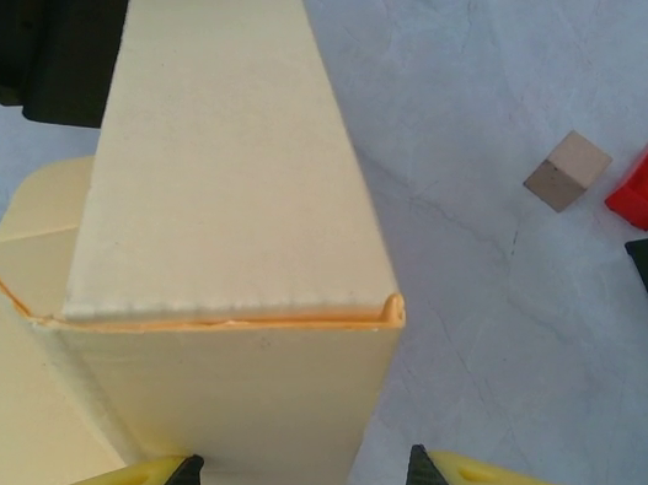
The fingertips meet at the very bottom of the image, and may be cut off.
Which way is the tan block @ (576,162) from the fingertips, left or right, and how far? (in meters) Right: 0.164 meters.
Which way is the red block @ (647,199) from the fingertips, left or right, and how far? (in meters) Right: 0.211 meters.
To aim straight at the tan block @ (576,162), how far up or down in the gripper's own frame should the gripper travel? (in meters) Up: 0.018 meters.
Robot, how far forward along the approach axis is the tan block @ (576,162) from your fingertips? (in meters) Approximately 0.224 meters.
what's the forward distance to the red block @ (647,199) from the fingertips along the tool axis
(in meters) Approximately 0.219 meters.
